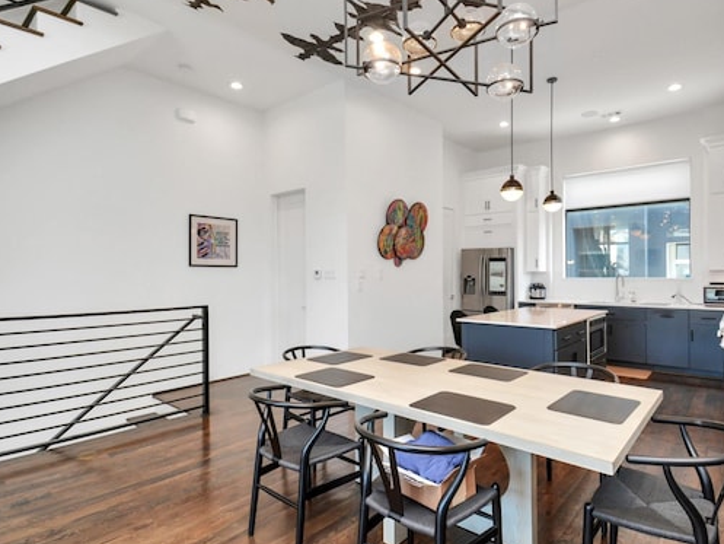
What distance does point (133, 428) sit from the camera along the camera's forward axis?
3880 mm

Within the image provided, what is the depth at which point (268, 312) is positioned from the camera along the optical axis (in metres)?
5.80

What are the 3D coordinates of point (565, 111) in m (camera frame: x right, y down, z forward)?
(2.60, -2.03, 5.54)

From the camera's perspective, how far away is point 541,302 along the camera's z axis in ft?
20.9

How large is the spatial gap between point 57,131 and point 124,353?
2.16 m

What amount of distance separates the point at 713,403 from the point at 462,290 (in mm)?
3490

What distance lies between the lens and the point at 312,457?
6.88 ft

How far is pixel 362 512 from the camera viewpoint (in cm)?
175

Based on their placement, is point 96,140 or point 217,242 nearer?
point 96,140

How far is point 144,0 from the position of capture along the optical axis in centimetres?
355

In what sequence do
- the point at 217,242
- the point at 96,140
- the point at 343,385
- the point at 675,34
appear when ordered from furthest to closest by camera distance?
the point at 217,242 > the point at 96,140 > the point at 675,34 > the point at 343,385

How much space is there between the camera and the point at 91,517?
247 cm

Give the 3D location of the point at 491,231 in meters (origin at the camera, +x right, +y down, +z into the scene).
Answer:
(2.01, -0.63, 6.82)

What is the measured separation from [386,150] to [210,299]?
8.77 feet

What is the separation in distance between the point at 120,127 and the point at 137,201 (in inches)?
29.2

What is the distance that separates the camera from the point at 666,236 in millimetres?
5753

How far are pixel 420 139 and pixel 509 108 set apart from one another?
3.84 ft

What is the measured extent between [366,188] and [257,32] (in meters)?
1.82

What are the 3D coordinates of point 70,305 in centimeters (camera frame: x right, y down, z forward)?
(-268, 31, 427)

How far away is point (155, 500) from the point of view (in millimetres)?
2619

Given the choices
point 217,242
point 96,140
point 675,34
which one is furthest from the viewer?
point 217,242

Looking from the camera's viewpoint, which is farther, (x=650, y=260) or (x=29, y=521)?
(x=650, y=260)

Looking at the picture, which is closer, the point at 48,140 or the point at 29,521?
the point at 29,521
